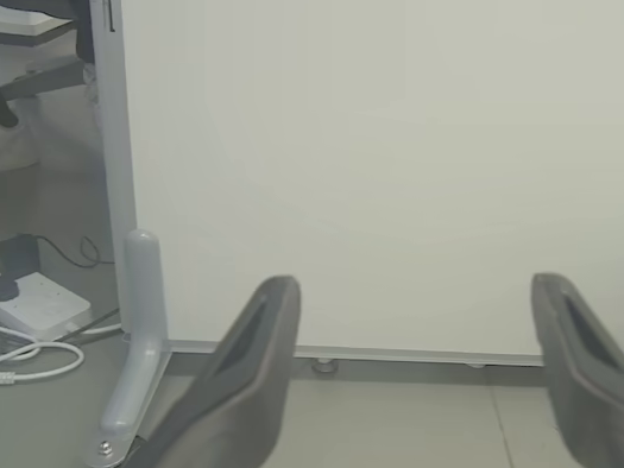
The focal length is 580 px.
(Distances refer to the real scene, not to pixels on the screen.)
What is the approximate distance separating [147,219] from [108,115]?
128 mm

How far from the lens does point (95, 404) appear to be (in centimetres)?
82.7

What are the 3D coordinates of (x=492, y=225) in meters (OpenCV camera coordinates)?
(0.230, -0.012, 0.718)

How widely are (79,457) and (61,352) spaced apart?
20.9 cm

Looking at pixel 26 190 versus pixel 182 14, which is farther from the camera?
pixel 26 190

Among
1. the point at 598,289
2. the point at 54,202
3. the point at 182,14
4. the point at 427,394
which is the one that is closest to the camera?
the point at 182,14

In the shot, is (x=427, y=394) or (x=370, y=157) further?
(x=427, y=394)

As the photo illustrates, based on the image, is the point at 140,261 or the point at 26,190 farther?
the point at 26,190

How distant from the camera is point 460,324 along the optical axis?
0.795 meters

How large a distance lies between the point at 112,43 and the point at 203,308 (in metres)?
0.337

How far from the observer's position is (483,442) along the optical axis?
30.27 inches

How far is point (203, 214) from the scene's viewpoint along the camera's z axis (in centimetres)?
73.0

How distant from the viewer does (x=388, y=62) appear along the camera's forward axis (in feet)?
2.068

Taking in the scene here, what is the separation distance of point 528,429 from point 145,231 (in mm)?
580

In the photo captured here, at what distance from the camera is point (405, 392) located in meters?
0.854

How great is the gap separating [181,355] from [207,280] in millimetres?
184

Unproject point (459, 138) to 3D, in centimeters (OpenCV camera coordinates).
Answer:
(17.2, -11.2, 66.6)

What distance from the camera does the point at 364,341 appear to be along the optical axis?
81.5 centimetres

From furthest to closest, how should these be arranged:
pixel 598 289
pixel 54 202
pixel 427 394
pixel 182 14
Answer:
pixel 54 202
pixel 427 394
pixel 598 289
pixel 182 14

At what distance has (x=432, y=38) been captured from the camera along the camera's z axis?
61.5cm

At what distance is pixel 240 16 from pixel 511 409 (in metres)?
0.644

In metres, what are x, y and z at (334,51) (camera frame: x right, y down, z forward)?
(0.026, -0.194, 0.629)

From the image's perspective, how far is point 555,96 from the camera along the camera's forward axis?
0.636m
